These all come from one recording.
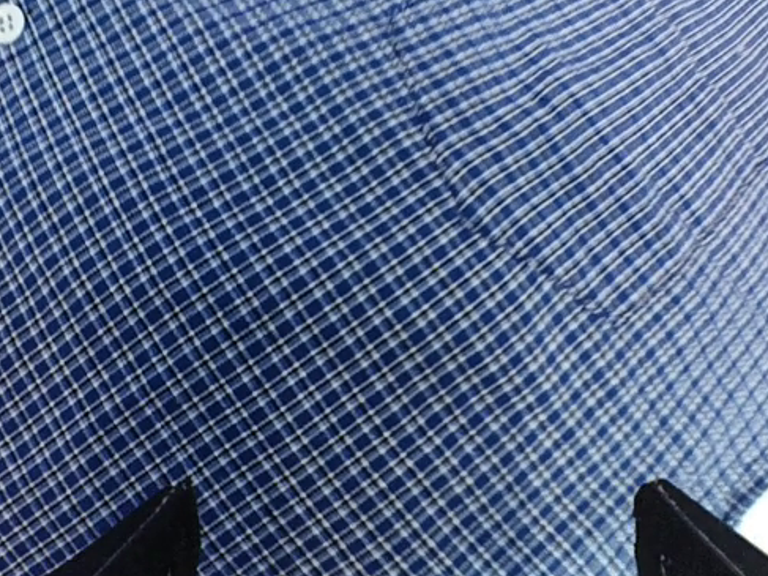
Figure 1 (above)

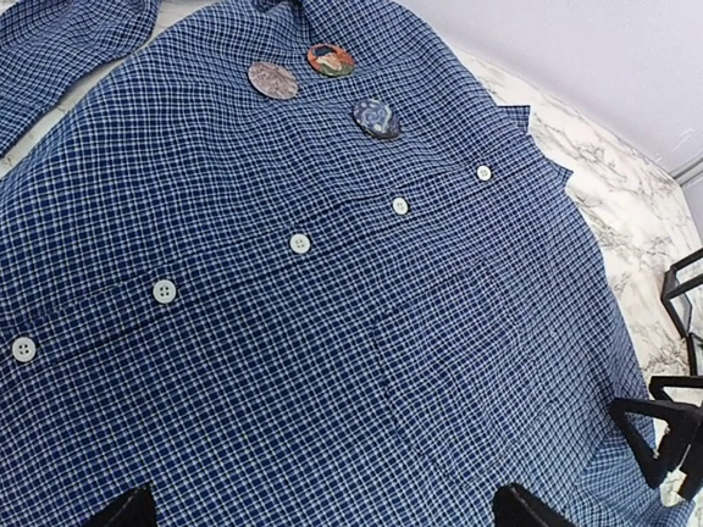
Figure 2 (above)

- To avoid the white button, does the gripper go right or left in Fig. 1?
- Right
